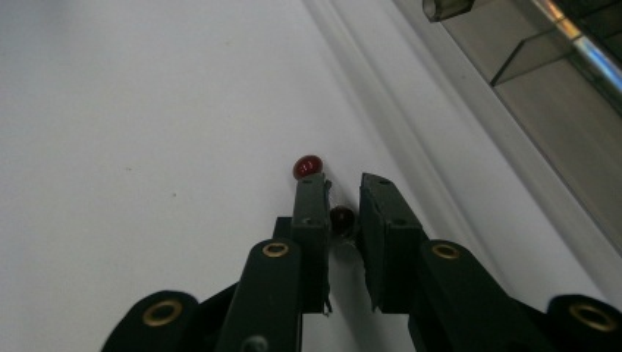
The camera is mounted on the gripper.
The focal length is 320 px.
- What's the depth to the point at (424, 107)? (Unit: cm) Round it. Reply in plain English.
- Along the camera's viewing axis, the point at (424, 107) is 13 centimeters out.
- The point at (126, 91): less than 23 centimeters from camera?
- Yes
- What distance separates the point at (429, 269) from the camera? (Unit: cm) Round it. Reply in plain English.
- In camera coordinates, the point at (429, 269) has a depth of 6 centimeters.
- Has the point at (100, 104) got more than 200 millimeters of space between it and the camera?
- No
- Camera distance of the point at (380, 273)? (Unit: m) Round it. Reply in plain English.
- From the lens, the point at (380, 273) is about 0.07 meters away.
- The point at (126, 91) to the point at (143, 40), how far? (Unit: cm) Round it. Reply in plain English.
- The distance of the point at (126, 91) from the point at (143, 40) is about 3 centimeters.
